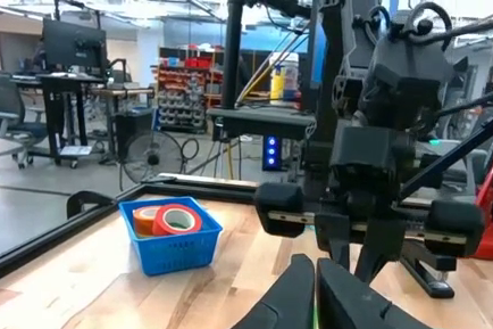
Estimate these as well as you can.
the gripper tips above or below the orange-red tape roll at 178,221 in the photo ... Below.
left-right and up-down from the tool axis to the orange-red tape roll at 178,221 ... 14.8cm left, 12.8cm down.
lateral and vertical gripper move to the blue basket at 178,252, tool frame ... 13.8cm left, 15.0cm down.
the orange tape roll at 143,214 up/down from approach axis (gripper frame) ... 11.9cm down.
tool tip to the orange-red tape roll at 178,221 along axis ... 35.7cm.
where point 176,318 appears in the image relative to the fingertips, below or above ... Below.
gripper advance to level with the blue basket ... 31.1cm.
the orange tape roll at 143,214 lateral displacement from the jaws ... 19.5cm left.
